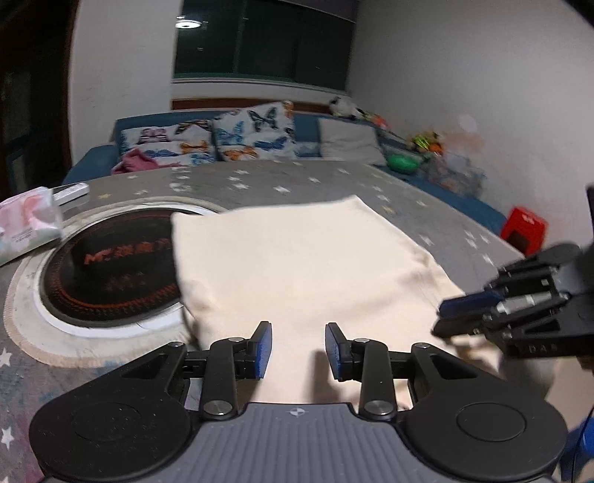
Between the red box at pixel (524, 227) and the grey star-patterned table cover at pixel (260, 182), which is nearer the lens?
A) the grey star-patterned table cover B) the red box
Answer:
A) the grey star-patterned table cover
